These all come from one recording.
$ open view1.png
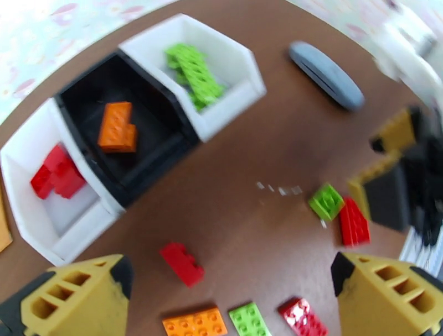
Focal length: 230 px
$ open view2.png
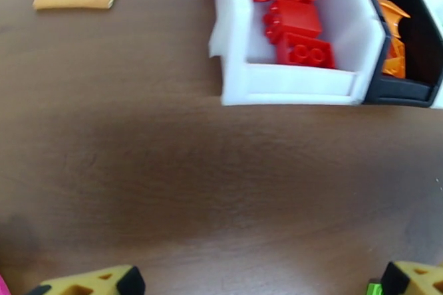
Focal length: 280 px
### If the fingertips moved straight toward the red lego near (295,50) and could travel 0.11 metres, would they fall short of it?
Yes

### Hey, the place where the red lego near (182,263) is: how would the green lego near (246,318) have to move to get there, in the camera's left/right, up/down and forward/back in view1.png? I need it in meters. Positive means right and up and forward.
[-0.067, 0.070, 0.004]

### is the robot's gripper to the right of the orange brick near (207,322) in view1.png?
Yes

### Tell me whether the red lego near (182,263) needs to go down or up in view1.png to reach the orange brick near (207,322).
down

